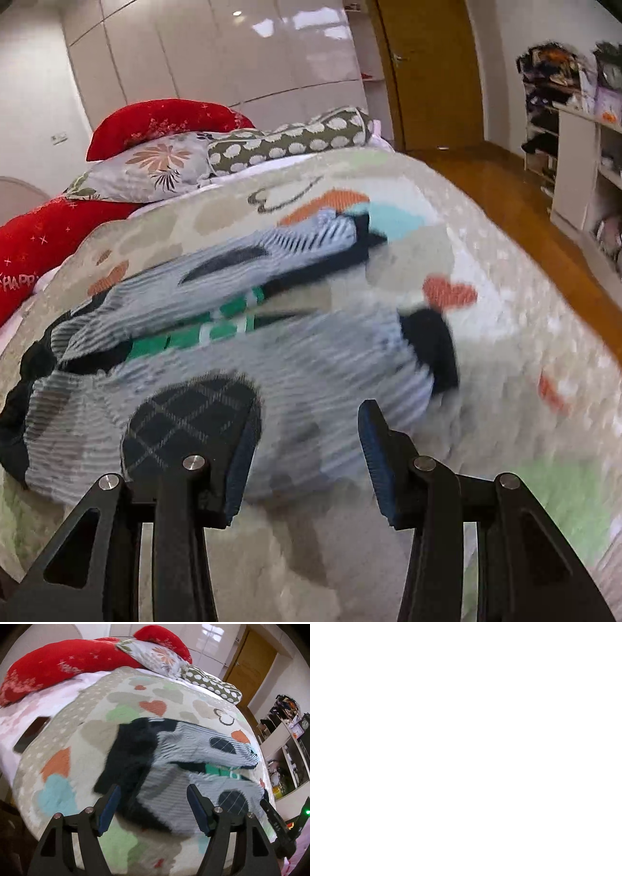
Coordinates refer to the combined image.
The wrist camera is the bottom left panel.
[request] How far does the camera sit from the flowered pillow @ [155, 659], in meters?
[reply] About 0.495 m
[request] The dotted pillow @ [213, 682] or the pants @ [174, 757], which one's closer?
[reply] The pants
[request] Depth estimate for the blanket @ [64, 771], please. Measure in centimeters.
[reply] About 18.1 cm
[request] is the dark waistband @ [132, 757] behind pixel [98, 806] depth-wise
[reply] Yes
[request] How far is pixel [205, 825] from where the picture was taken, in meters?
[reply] About 0.063 m
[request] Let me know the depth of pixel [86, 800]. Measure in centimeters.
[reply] About 17.0 cm
